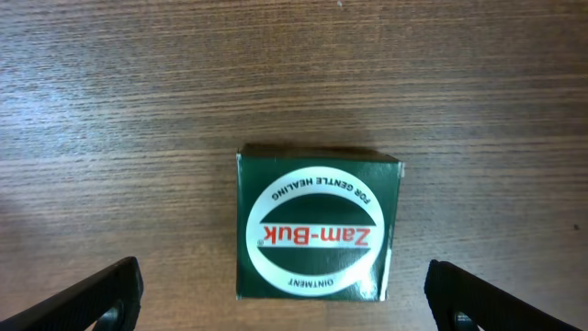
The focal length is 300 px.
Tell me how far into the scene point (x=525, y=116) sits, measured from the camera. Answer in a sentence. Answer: In this image, the depth of point (x=525, y=116) is roughly 142 mm.
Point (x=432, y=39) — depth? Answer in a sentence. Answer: The distance between the lens and point (x=432, y=39) is 132 mm.
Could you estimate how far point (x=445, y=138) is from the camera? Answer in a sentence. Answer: Point (x=445, y=138) has a depth from the camera of 142 mm.
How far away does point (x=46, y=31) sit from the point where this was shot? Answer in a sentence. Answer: From the look of it, point (x=46, y=31) is 123 mm from the camera.
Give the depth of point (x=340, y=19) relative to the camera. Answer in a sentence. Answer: In this image, the depth of point (x=340, y=19) is roughly 129 mm.
